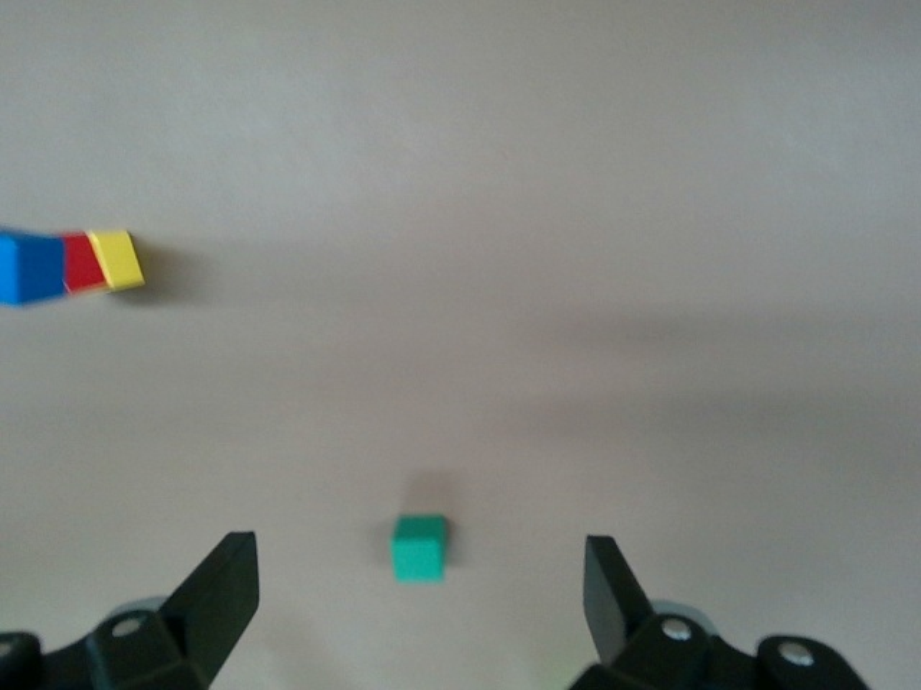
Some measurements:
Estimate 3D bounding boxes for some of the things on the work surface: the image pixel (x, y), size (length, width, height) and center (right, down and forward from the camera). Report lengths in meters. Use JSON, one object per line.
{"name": "yellow cube", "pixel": [114, 250], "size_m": [0.055, 0.012, 0.046], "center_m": [-0.321, -0.082, 0.524]}
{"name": "teal cube", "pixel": [418, 541], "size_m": [0.052, 0.049, 0.047], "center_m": [-0.040, 0.210, 0.582]}

